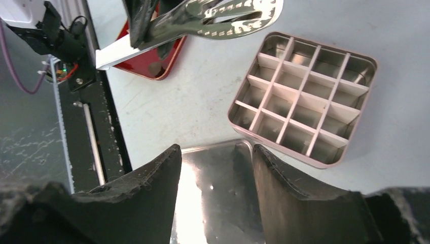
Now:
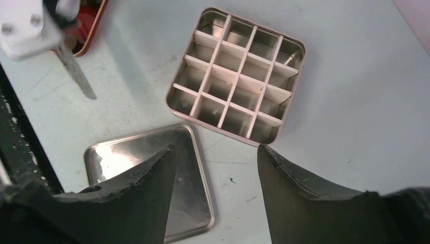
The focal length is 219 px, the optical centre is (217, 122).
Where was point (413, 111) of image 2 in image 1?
out of view
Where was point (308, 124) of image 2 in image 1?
[383, 149]
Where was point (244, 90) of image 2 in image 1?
[307, 109]
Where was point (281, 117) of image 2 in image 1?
[347, 137]
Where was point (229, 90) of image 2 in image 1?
[289, 107]
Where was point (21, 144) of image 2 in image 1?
[114, 148]
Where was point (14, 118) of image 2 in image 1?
[112, 127]
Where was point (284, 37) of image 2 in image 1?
[351, 55]
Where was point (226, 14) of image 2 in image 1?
[289, 37]
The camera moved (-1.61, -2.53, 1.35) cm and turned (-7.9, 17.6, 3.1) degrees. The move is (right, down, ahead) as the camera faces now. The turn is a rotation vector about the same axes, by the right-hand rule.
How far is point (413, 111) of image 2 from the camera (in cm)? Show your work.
Match in image 1: out of view, so can't triangulate
Estimated depth ≈ 40.5 cm
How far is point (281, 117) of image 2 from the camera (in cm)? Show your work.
Match in image 1: (347, 137)
Lens distortion: small
Corrected for the turn = (347, 137) rotated by (7.9, -17.6, -3.1) degrees = (268, 102)
Parallax in y = 102 − 117 = -15 px
Pixels from centre = 102 − 122 = -20 px
Depth = (focal length × move down − pixels from centre × move ahead) / parallax = (219 × (-2.53) − (-20) × 1.35) / (-15) = (-554.07 − (-27)) / (-15) = -527.07 / (-15) = 35.1 cm
